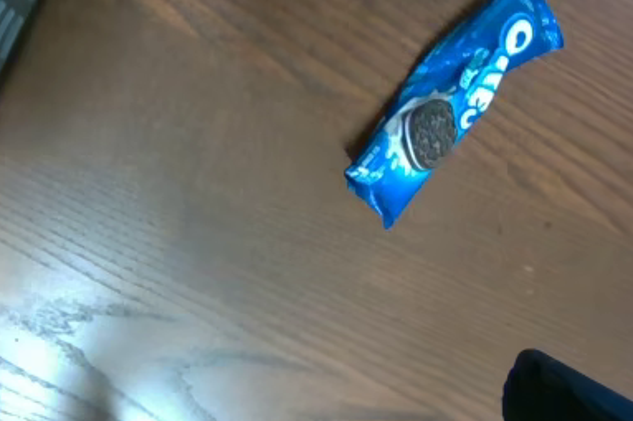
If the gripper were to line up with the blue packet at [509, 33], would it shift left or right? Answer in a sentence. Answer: Aligning the TCP with the blue packet requires a shift to the right.
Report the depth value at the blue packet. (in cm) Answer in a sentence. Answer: The blue packet lies at roughly 34.0 cm from the camera.
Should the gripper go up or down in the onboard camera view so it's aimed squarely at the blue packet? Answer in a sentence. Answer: In the gripper's camera frame, the direction toward the blue packet is up.
